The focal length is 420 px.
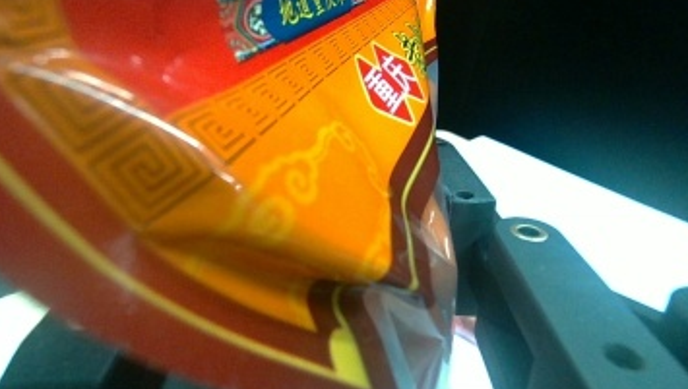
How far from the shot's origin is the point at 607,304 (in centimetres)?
5.9

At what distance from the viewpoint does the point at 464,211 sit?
0.083m

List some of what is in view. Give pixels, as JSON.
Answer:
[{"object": "bag", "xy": [221, 142]}]

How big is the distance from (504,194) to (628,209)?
15.9 centimetres

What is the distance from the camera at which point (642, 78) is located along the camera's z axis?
0.634 metres

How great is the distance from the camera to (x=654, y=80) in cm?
62.4

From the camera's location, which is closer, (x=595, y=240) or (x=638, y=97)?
(x=595, y=240)

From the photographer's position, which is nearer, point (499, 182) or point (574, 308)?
point (574, 308)

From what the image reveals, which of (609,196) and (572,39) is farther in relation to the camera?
(572,39)

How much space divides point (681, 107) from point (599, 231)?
28.4 centimetres

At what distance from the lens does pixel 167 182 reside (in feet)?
0.134

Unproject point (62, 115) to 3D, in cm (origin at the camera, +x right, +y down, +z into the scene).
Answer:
(-2.5, -0.7, 3.6)

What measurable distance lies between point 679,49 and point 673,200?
22.3cm

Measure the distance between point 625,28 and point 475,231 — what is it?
28.58 inches

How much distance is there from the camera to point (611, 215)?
0.520 metres

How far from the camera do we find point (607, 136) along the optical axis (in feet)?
2.261

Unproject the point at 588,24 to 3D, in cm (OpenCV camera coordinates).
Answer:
(39.2, -27.4, 66.5)

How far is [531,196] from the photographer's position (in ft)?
1.773
